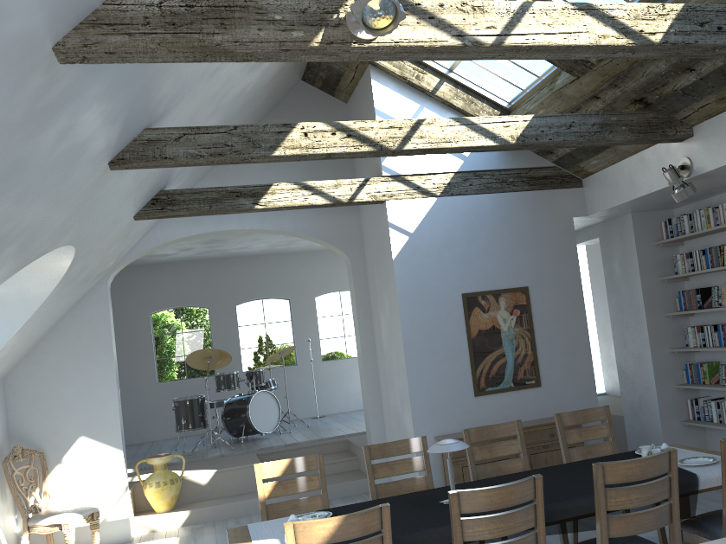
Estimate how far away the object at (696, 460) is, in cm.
468.9
